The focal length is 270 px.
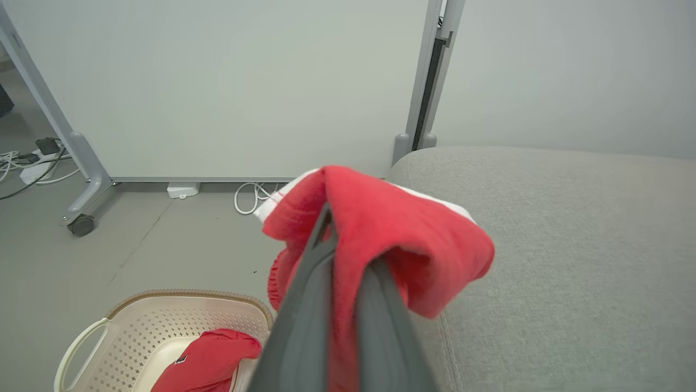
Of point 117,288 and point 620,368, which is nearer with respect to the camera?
point 620,368

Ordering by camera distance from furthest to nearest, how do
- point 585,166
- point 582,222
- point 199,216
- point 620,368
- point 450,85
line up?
point 199,216 → point 450,85 → point 585,166 → point 582,222 → point 620,368

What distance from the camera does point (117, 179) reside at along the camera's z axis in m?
0.842

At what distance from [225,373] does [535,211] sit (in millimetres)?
507

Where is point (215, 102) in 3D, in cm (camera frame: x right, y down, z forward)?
(-33.9, -23.4, 68.8)

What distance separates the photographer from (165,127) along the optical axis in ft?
2.392

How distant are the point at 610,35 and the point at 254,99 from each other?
2.844 feet

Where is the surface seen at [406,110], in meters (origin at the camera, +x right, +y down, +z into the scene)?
(0.163, -0.220, 0.713)

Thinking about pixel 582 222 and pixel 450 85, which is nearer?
pixel 582 222

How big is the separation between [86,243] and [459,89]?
1.103 meters

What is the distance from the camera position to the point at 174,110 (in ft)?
2.293

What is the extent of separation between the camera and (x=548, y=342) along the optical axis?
0.216m

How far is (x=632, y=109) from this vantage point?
68.9cm

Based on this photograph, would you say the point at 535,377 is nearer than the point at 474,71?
Yes

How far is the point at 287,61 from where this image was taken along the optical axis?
629 mm

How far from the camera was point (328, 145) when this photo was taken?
77.7 centimetres

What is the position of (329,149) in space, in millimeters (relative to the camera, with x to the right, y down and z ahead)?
(-49, -126, 787)

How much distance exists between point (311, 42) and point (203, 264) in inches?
24.07

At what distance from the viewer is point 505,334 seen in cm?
22.7

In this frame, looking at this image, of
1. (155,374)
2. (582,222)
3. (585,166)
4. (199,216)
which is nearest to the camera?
(582,222)

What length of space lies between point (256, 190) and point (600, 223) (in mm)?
858

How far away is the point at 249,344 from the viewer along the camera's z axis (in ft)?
1.431

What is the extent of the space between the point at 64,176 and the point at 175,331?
0.923 m
